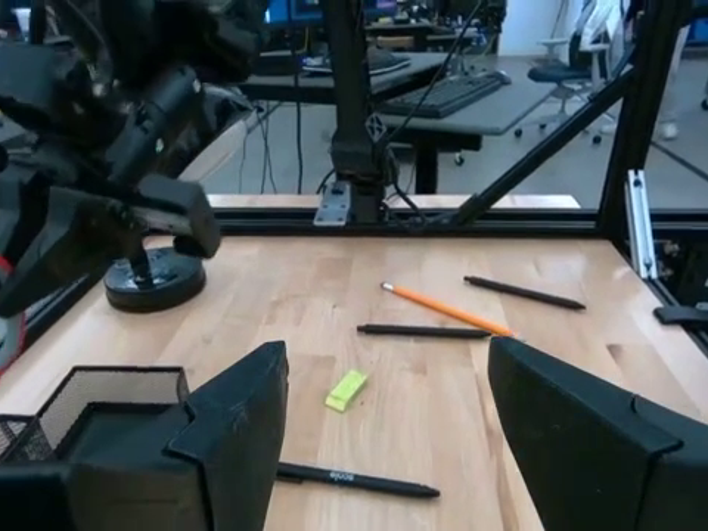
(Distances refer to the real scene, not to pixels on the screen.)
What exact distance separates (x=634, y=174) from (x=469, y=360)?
38.6 centimetres

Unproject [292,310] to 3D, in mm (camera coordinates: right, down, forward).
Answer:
(-74, 54, 576)

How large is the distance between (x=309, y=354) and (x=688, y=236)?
0.582m

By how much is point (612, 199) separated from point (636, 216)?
49mm

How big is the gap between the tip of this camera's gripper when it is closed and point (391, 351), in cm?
40.2

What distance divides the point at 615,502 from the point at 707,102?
586.1 cm

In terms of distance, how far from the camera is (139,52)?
11.75 inches

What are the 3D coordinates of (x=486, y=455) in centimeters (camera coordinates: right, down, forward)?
(10.7, 15.4, 38.7)

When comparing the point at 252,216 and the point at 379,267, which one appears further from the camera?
the point at 252,216

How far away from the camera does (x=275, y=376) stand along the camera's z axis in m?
0.090

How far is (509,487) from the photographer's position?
14.24 inches

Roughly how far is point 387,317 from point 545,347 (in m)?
0.173

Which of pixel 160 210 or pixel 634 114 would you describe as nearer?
pixel 160 210

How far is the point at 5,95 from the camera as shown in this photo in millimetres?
240

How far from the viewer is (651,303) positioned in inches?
22.34

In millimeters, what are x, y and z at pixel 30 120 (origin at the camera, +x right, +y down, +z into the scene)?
(-178, -80, 256)

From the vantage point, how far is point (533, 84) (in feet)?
4.724

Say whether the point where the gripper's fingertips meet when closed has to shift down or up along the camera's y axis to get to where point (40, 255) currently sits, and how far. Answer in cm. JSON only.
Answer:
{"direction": "up", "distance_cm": 2.6}

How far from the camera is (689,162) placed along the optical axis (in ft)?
10.786

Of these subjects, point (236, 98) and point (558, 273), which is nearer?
point (236, 98)

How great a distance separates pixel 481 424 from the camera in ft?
1.368

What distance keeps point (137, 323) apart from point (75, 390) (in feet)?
0.500

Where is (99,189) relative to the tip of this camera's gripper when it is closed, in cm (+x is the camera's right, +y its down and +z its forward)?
(-15.8, -6.5, 16.9)

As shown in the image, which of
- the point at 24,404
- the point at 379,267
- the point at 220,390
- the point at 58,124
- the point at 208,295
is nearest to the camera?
the point at 220,390

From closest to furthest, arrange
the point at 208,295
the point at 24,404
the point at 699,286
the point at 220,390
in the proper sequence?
the point at 220,390
the point at 24,404
the point at 208,295
the point at 699,286

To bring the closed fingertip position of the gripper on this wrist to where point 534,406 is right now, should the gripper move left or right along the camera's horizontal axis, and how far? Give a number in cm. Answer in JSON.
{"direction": "right", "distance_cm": 2.5}

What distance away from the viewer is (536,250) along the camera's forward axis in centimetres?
69.0
